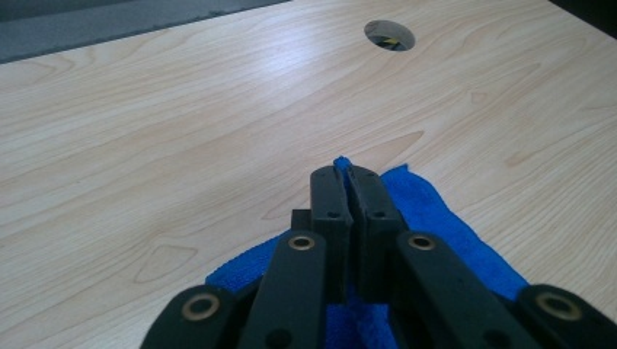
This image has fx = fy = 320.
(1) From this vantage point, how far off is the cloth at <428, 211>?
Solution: Estimated at 189 mm.
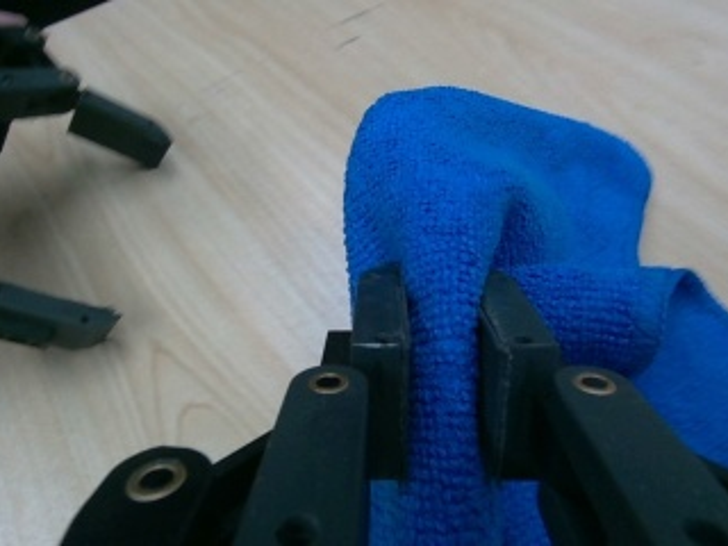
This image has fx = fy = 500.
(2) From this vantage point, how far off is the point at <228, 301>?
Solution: Estimated at 199 mm.
